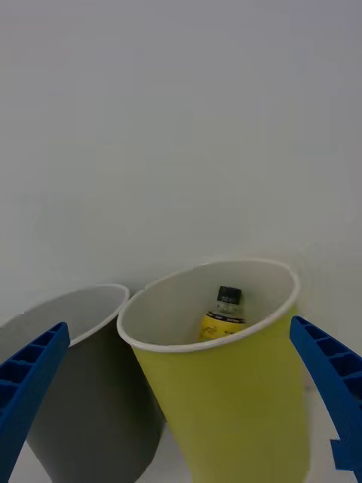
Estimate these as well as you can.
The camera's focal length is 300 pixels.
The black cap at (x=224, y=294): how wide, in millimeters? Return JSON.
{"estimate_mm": 29}
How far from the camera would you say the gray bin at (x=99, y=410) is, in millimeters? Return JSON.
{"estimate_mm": 345}
